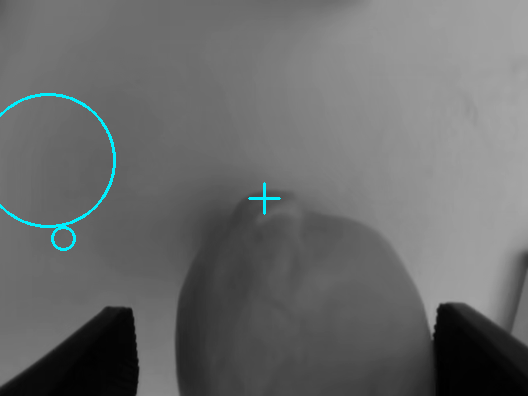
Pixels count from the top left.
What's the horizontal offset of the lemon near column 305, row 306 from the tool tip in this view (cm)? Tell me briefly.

Maybe 0.3 cm to the right.

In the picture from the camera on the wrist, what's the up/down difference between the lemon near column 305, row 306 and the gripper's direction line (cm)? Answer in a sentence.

It's 2.1 cm up.

